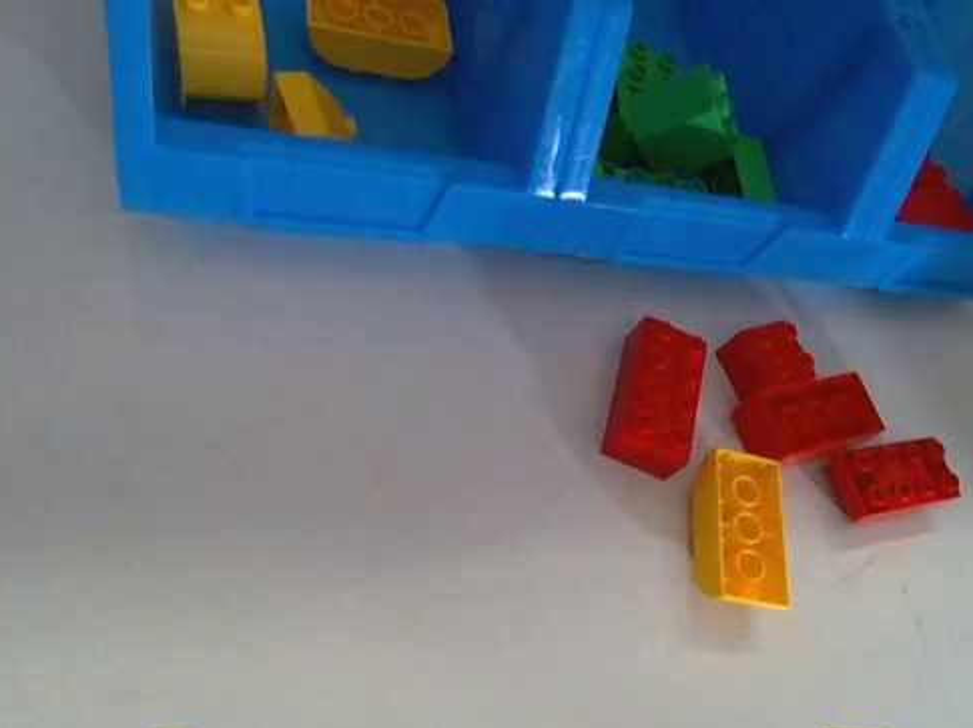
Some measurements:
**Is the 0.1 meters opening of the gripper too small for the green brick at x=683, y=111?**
nope

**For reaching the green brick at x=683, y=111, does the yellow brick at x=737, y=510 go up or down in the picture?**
up

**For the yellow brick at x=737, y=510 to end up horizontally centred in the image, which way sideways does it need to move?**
left

